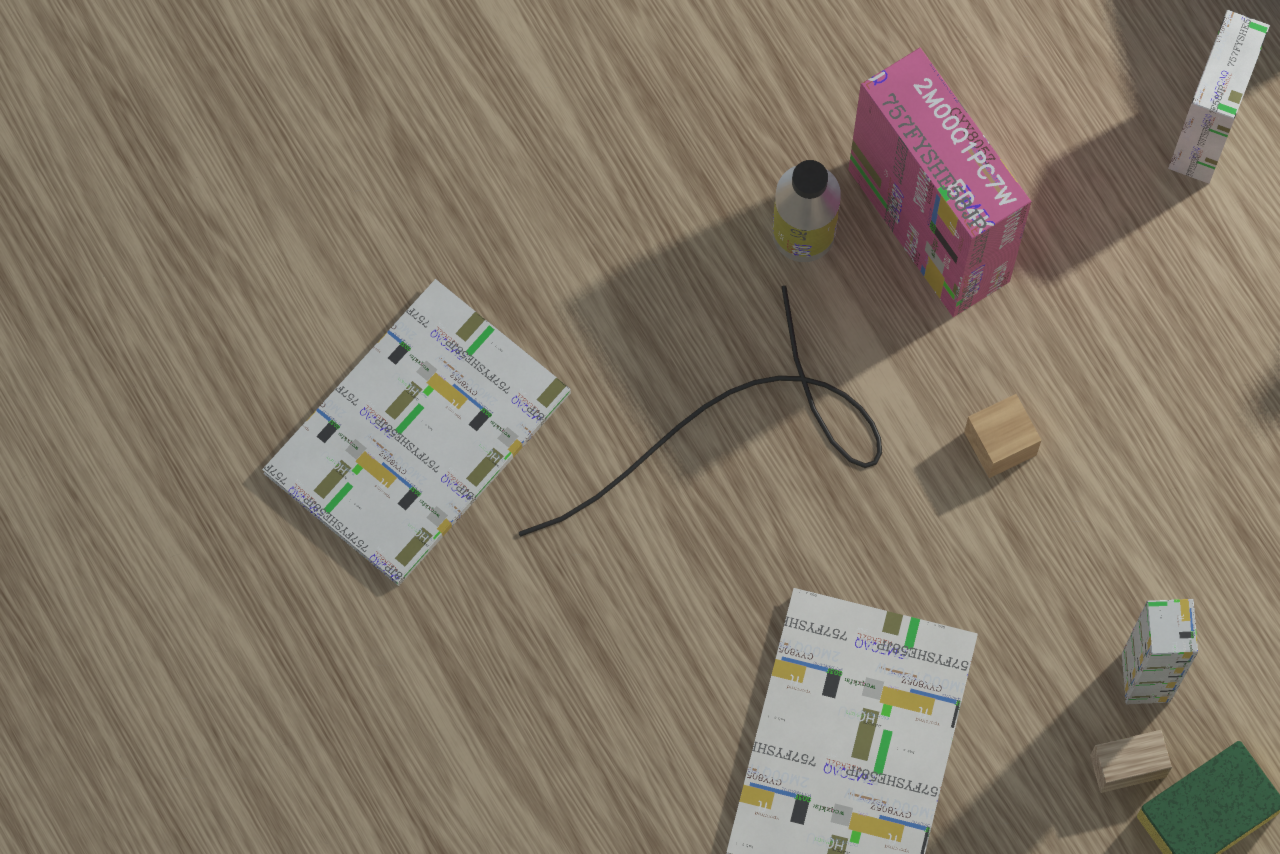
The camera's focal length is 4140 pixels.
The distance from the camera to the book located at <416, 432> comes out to 353 centimeters.
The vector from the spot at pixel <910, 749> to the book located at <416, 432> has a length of 50 centimeters.
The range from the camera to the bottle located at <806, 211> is 348 centimeters.
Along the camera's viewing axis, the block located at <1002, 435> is 350 centimeters out.
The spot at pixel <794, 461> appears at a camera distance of 354 centimeters.
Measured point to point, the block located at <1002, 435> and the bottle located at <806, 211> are 25 centimeters apart.
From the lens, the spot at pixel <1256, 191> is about 361 centimeters away.
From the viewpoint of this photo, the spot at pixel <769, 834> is 343 centimeters away.
